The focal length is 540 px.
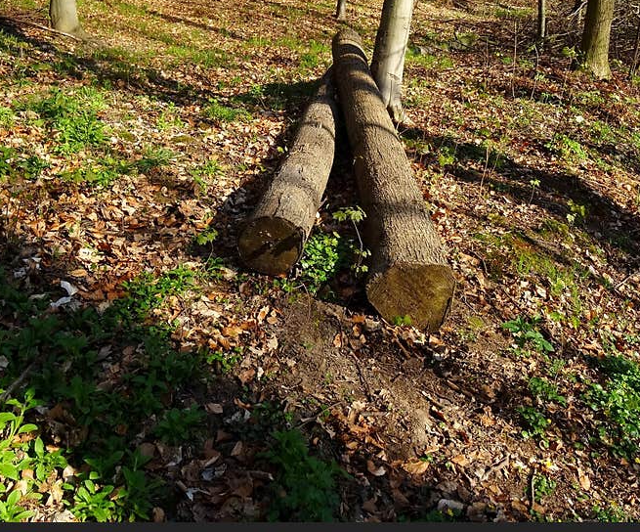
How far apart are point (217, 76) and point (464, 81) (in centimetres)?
529

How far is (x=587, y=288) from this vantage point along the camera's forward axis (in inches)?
241

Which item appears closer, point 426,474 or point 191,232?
point 426,474

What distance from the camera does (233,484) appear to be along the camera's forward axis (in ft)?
11.5

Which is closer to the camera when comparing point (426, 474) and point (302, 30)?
point (426, 474)

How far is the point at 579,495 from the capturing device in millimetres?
3983

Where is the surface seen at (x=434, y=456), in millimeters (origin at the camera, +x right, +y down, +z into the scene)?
(830, 1370, 3995)

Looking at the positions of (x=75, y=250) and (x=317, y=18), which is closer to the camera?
(x=75, y=250)

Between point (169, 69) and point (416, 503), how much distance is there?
9194 millimetres

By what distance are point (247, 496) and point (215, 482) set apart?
0.23m

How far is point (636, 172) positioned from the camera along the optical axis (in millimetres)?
8681

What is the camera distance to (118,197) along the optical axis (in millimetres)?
5969

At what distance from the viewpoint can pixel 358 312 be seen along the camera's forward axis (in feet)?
16.5

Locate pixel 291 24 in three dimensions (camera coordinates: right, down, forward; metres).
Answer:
(-0.82, -6.96, 15.35)

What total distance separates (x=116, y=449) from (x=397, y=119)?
6684 mm

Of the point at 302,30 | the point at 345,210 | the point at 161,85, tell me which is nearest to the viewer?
the point at 345,210

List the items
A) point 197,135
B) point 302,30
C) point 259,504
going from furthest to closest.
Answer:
1. point 302,30
2. point 197,135
3. point 259,504

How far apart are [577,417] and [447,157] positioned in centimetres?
435

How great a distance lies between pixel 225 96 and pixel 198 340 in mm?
6355

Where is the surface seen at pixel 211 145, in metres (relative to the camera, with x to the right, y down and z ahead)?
(-1.52, -1.70, 7.63)

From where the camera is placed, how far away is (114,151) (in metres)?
6.80

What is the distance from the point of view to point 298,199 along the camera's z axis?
17.8ft

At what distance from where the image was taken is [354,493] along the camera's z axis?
11.9ft
